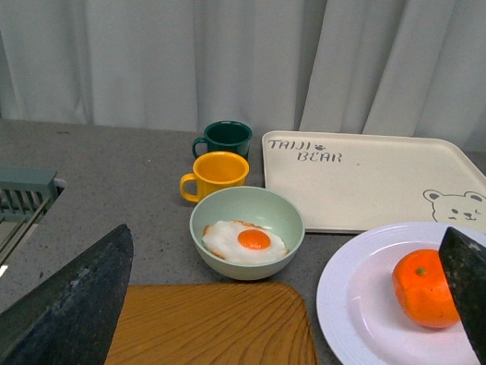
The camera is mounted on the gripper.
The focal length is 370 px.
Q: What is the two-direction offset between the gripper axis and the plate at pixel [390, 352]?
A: right by 5.2 inches, down by 10.7 inches
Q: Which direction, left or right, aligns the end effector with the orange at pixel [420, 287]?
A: right
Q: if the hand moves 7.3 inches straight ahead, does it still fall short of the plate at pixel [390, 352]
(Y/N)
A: N
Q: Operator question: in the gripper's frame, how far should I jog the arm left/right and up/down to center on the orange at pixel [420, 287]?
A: right by 6.3 inches, down by 8.5 inches
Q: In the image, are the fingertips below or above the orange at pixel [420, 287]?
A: above
